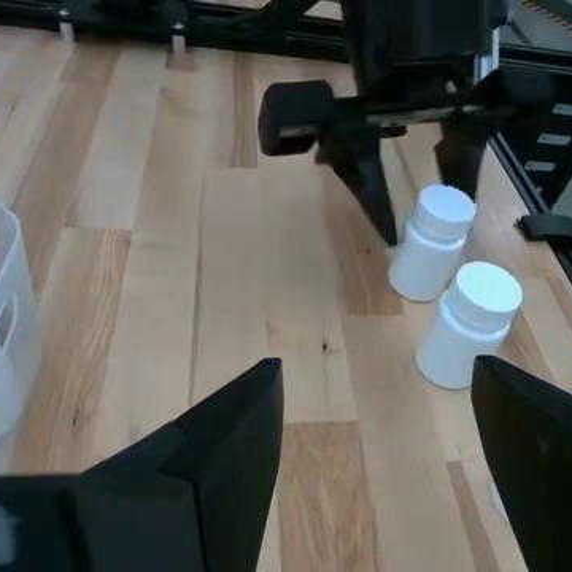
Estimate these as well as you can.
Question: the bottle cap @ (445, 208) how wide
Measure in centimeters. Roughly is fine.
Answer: 4cm

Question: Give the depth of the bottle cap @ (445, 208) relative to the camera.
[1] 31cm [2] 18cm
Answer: [1]

